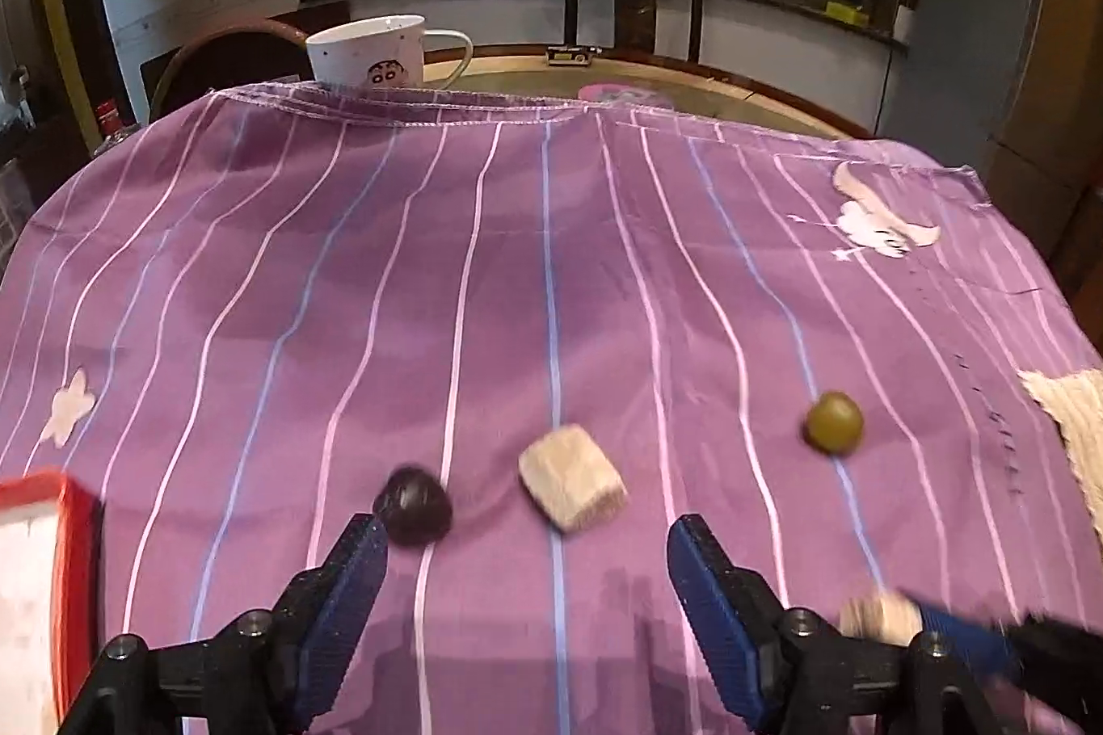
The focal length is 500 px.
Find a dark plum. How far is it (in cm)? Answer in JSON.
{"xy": [414, 505], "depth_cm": 15.8}
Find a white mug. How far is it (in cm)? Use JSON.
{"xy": [368, 50], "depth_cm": 30.2}
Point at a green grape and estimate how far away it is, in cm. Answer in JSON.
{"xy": [834, 422], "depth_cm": 18.0}
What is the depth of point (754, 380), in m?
0.207
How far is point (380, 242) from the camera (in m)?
0.274
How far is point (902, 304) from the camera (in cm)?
23.6
